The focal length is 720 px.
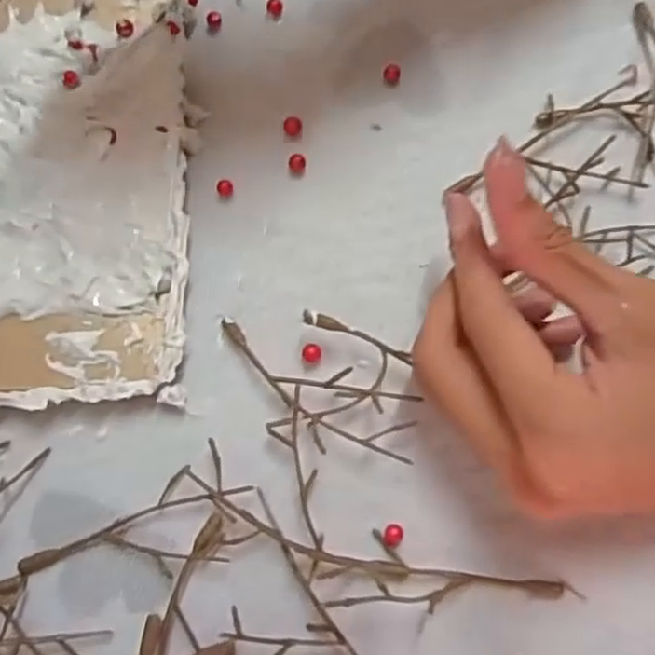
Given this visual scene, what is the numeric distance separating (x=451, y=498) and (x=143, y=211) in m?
0.153

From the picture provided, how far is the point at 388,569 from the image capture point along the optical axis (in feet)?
0.810

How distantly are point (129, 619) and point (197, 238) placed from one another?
5.30 inches

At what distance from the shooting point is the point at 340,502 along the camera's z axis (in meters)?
0.256

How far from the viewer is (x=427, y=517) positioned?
0.841 ft

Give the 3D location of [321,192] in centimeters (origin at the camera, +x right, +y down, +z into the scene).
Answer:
(-0.2, -5.4, 28.1)

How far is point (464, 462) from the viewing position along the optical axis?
0.261 m

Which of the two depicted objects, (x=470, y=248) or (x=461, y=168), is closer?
(x=470, y=248)

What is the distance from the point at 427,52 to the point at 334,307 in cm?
11.6

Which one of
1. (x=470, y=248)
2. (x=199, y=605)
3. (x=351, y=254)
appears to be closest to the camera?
(x=470, y=248)

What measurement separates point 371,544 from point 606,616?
3.13 inches

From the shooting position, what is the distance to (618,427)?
19.5cm

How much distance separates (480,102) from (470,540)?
17.0 centimetres

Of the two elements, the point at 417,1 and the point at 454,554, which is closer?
the point at 454,554

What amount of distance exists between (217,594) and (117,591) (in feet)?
0.112

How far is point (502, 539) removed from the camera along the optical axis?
0.831 ft

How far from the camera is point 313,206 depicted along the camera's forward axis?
27.9 centimetres

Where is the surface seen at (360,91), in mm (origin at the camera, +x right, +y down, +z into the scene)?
(13, -97, 290)

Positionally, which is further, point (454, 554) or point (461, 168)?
point (461, 168)

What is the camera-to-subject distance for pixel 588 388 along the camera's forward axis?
196mm

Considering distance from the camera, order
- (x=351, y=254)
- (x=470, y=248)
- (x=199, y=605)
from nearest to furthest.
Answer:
(x=470, y=248) → (x=199, y=605) → (x=351, y=254)

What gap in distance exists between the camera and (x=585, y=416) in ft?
0.631

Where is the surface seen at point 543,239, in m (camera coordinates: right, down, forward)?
(0.061, -0.025, 0.205)
